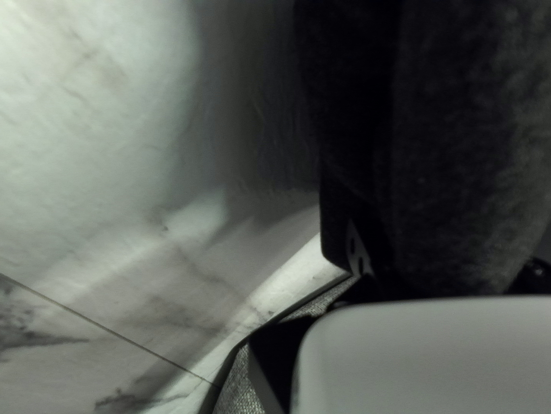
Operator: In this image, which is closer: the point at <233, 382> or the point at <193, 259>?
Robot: point at <193, 259>
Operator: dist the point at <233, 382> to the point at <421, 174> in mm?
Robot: 187
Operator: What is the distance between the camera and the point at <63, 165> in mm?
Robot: 97
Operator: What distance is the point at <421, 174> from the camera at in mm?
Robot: 88
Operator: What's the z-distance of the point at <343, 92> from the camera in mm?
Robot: 106
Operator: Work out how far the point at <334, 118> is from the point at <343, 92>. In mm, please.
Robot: 8
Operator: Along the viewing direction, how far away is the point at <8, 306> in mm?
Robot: 110
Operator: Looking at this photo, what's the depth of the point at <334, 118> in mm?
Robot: 112
